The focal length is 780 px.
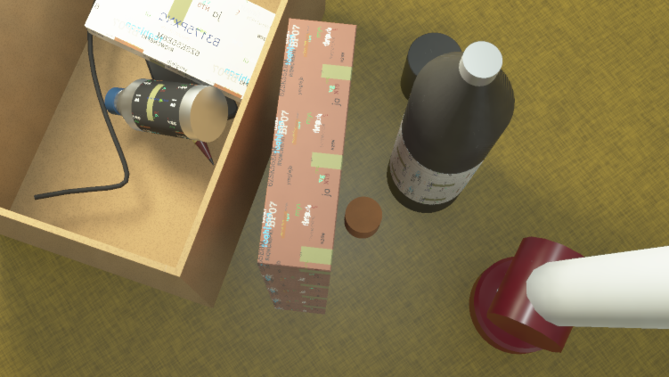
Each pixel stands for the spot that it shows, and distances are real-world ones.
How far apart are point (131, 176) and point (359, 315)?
0.300m

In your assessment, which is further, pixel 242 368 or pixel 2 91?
pixel 242 368

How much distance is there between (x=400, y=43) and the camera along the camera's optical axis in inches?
36.71

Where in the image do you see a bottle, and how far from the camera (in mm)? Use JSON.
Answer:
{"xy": [170, 109], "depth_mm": 766}

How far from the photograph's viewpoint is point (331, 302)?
0.848 metres

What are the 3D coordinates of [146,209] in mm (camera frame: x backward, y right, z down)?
(-867, -211, 24)

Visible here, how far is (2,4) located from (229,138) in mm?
259

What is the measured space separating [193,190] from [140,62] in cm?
17.1

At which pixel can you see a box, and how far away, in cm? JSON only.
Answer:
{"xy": [306, 165], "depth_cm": 58.9}

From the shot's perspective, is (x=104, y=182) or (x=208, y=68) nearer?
(x=208, y=68)

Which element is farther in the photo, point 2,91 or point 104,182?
point 104,182

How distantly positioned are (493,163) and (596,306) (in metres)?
0.310

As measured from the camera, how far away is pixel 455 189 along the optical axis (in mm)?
794

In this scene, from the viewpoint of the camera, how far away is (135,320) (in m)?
0.837

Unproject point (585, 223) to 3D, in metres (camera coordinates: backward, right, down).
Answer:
(-0.879, 0.282, 0.039)

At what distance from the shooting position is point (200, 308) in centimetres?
84.2

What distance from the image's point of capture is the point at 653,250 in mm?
564

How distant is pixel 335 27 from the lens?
62.0 cm

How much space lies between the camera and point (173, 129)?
776 mm
